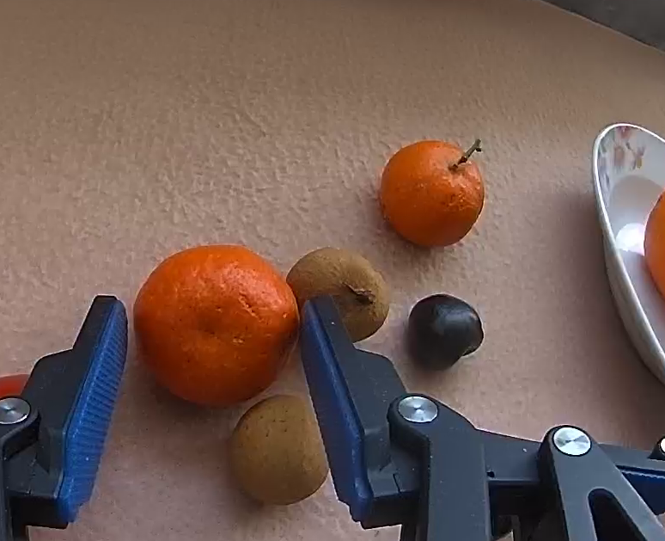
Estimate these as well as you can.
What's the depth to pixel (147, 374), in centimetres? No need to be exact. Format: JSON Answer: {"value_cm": 13}
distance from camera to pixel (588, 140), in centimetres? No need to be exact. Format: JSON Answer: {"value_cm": 28}
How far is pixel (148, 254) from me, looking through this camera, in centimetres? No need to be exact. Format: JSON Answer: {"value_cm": 15}
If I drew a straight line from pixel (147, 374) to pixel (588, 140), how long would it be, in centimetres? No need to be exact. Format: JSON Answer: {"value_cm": 27}
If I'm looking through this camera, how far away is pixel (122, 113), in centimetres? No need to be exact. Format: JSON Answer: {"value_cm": 16}
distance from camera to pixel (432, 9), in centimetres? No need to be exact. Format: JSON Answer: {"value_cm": 27}
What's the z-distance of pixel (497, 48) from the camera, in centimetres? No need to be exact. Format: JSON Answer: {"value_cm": 28}
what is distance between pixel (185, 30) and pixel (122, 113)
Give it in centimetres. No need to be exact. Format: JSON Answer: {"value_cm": 5}
